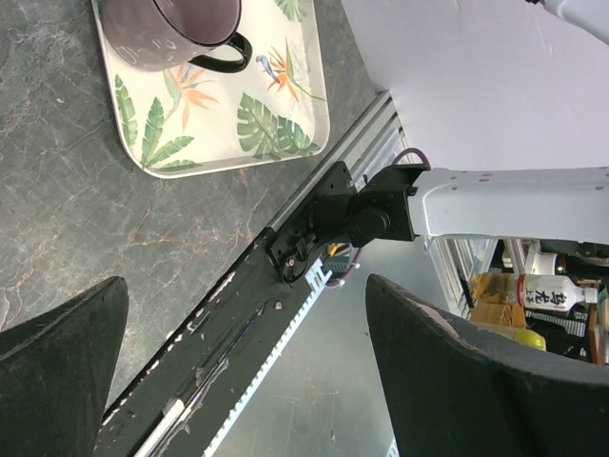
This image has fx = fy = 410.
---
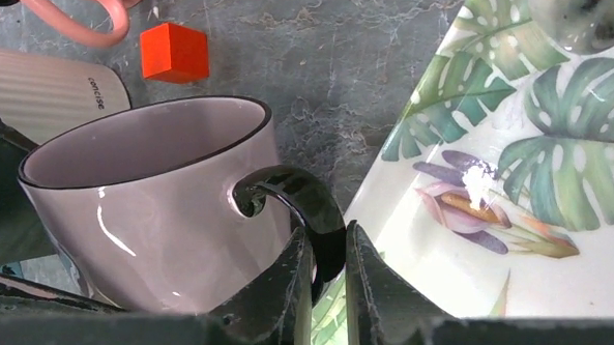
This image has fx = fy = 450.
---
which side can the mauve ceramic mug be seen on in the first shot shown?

left

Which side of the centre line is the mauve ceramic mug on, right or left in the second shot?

left

